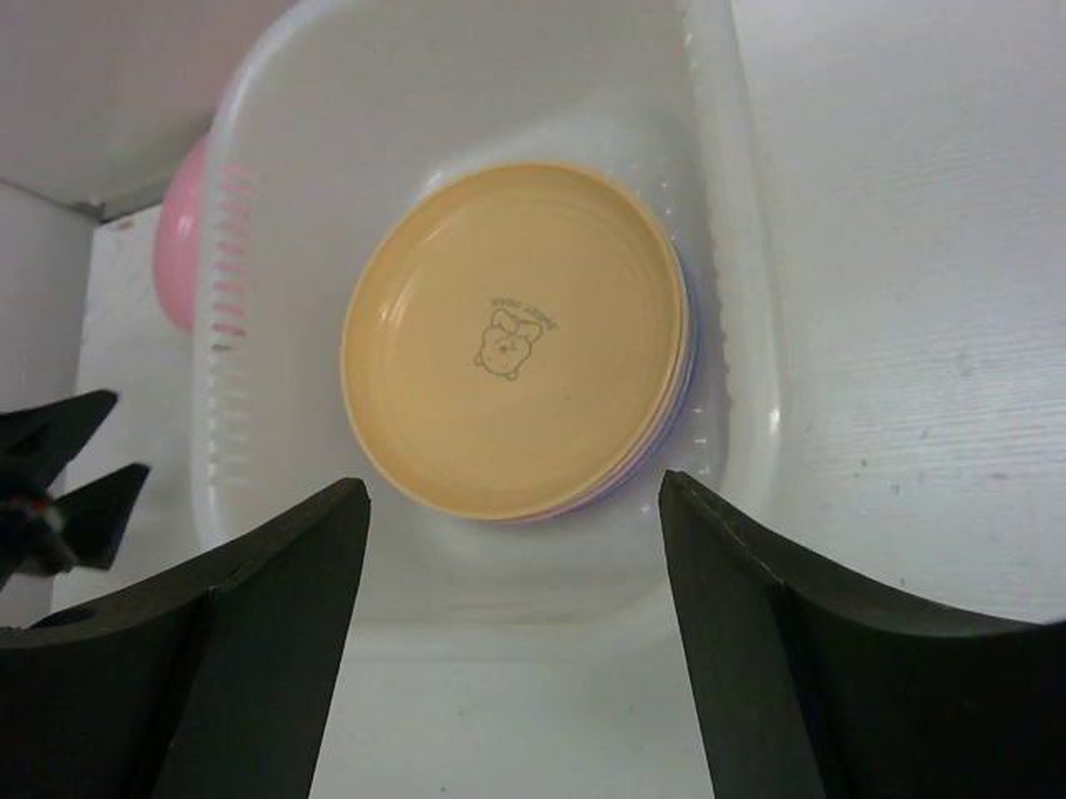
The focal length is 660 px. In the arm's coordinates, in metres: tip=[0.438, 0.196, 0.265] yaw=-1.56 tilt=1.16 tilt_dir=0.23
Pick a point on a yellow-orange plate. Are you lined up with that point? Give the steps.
Yellow-orange plate: at (512, 338)
Spot straight below the gripper: (726, 530)
Error right in the picture: about -0.100 m
Error up in the picture: about 0.107 m
Picture right, in the arm's axes = (cos(yaw), sin(yaw)) = (cos(-1.56), sin(-1.56)) = (0.011, -1.000)
Picture up, in the arm's axes = (-sin(yaw), cos(yaw)) = (1.000, 0.011)
Move = error right * picture right + error up * picture up = -0.100 * (0.011, -1.000) + 0.107 * (1.000, 0.011) = (0.106, 0.101) m
New position = tip + move = (0.438, 0.196) + (0.106, 0.101) = (0.544, 0.297) m
Distance to move = sqrt(0.106^2 + 0.101^2) = 0.146 m
Lined up (within 0.02 m)? 0.146 >= 0.02, so no
